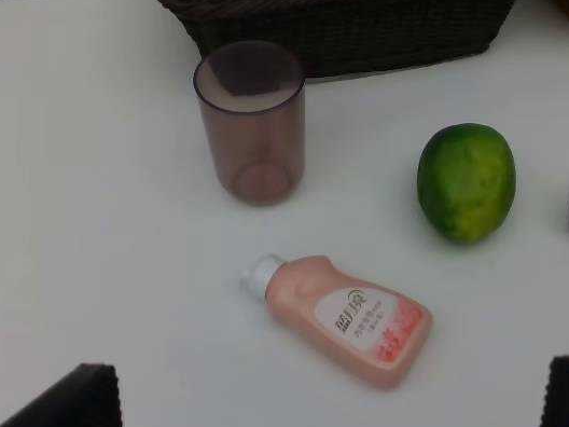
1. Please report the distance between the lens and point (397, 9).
48.4 cm
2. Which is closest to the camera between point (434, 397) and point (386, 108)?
point (434, 397)
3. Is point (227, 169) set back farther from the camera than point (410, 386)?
yep
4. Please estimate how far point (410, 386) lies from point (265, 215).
15.6 cm
